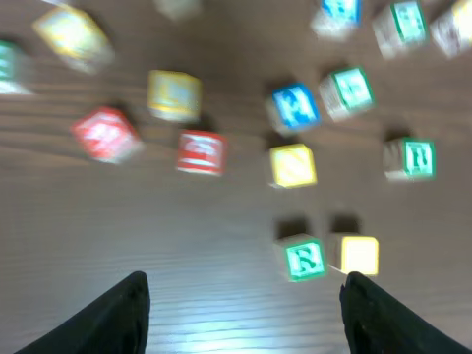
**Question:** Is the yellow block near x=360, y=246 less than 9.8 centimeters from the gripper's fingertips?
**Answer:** No.

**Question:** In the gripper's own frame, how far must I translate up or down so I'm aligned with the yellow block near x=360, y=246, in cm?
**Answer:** 9.4 down

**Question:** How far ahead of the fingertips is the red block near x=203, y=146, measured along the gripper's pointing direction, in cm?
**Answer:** 16.2

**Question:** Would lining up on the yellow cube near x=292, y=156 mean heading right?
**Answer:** Yes.

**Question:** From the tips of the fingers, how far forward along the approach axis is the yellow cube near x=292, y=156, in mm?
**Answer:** 168

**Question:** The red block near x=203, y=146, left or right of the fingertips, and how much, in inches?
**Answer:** 1.2 to the left

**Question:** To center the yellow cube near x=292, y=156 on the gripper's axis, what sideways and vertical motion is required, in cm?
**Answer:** 4.0 to the right, then 2.6 down

